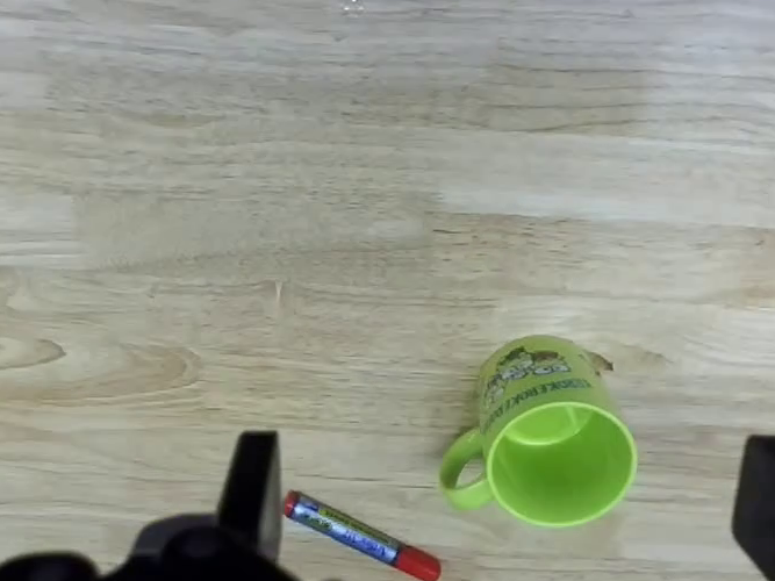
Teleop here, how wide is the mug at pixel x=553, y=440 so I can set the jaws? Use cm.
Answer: About 9.2 centimetres
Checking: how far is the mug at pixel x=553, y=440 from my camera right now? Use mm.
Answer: About 577 millimetres
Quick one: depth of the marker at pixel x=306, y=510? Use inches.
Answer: About 24.5 inches
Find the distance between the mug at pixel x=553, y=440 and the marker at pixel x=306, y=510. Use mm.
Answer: About 184 millimetres
